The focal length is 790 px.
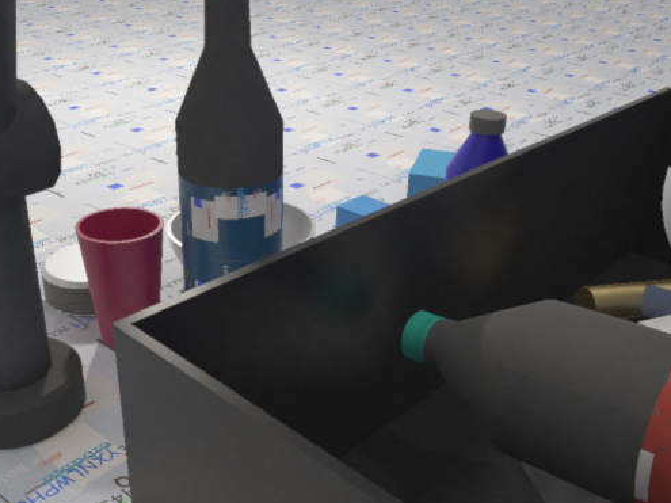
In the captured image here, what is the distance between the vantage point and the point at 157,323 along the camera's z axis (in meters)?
0.35

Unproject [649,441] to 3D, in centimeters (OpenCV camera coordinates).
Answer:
(13.7, 8.3, 34.8)

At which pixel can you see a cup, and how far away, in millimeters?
[121,263], 580 millimeters

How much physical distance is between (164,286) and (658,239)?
0.48m

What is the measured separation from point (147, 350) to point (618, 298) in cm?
41.2

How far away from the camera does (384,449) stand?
0.53 m

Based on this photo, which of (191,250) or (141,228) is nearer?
(191,250)

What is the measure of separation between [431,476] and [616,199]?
0.35 metres

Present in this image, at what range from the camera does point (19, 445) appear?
508mm

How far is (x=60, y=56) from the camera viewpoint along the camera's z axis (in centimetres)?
149.3

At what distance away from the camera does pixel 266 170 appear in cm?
54.3

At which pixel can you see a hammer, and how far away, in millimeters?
(664,304), 599 millimeters

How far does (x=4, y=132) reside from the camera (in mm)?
444

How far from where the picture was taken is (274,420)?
28.6 centimetres

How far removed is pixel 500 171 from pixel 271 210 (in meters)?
0.16

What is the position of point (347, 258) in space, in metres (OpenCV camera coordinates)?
(0.007, 0.004, 0.447)

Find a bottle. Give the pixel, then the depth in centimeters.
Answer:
(228, 137), 52.0 centimeters

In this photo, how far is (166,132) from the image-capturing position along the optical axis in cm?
111.1
